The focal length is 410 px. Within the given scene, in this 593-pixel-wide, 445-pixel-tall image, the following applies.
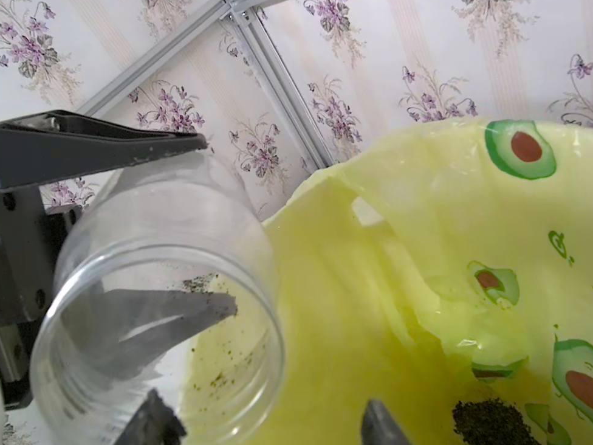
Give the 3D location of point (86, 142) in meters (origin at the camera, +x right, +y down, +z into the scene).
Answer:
(-0.077, -0.028, 0.142)

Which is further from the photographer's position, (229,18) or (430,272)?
(229,18)

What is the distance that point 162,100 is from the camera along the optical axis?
0.701 m

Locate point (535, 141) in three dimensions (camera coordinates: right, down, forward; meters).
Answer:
(0.135, -0.044, 0.245)

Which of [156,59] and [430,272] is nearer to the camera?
[430,272]

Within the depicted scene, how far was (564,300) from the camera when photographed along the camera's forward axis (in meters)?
0.289

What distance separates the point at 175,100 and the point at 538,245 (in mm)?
614

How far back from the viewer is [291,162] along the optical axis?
88.8 centimetres

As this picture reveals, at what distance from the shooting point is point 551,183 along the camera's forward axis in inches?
9.94

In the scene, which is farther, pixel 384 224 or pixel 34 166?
pixel 384 224

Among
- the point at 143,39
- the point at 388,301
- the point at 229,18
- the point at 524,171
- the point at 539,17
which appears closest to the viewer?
the point at 524,171

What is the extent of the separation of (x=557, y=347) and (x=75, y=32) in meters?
0.704

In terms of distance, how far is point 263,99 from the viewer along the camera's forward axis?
814 millimetres

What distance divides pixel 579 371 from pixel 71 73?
705 mm

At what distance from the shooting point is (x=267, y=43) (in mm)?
750

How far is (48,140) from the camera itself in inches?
5.38

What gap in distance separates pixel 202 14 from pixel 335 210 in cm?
53.3

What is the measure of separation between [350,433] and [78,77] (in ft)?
2.000

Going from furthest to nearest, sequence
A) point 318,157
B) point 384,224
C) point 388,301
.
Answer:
point 318,157 > point 388,301 > point 384,224

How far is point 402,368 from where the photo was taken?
37.7 centimetres

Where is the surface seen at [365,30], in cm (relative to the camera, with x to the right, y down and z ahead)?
(9.8, -26.0, 58.6)

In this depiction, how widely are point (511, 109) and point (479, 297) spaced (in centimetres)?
31.7

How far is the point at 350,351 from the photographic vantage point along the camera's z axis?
0.341 meters
